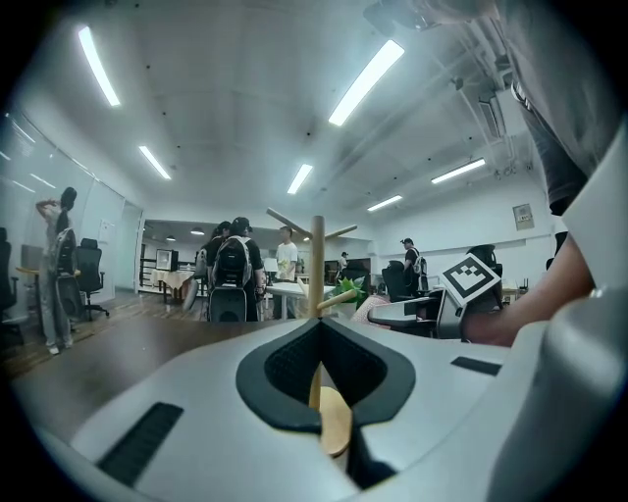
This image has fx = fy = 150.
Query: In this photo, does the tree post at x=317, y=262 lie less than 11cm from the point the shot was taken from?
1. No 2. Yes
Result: 1. No
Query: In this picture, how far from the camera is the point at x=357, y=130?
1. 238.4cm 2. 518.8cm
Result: 1. 238.4cm
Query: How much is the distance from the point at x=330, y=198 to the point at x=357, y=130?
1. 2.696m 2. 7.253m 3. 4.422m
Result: 1. 2.696m
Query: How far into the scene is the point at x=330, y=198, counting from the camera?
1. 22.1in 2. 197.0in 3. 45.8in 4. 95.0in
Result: 2. 197.0in
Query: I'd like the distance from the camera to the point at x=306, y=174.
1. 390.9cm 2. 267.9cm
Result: 2. 267.9cm
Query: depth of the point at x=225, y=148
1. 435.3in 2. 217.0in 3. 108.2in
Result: 3. 108.2in
